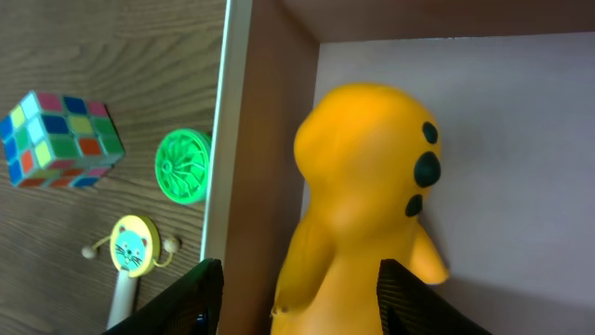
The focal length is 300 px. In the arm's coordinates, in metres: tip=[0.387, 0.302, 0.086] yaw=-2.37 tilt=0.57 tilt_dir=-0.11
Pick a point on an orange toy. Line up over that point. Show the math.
Orange toy: at (367, 196)
Where the gripper would land: (316, 257)
Offset right in the picture ≈ 0.017 m
Offset up in the picture ≈ 0.024 m
Picture right, in the arm's axes = (cos(yaw), sin(yaw)) = (cos(-2.37), sin(-2.37)) = (-0.717, -0.697)
Picture up, in the arm's axes = (-sin(yaw), cos(yaw)) = (0.697, -0.717)
Move = offset right × picture right + offset up × picture up = 0.017 × (-0.717, -0.697) + 0.024 × (0.697, -0.717) = (0.005, -0.029) m
Target = tip + move = (0.387, 0.302) + (0.005, -0.029) = (0.392, 0.273) m
Distance to move = √(0.005² + (-0.029)²) = 0.029 m
Lined up already (within 0.02 m)? 0.029 ≥ 0.02, so no
